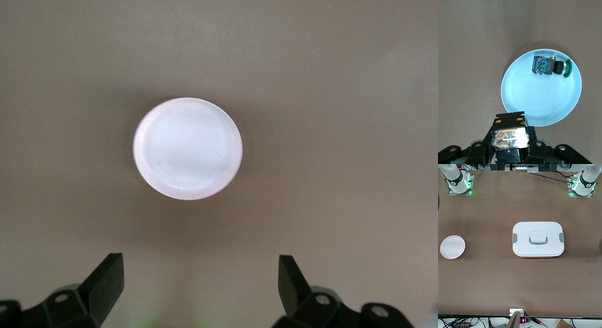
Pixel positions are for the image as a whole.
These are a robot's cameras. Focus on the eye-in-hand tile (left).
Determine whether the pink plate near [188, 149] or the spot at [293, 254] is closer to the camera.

The pink plate near [188, 149], by the look of it.

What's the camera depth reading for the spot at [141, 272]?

Around 552 mm.

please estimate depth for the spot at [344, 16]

Depth: 419 mm.

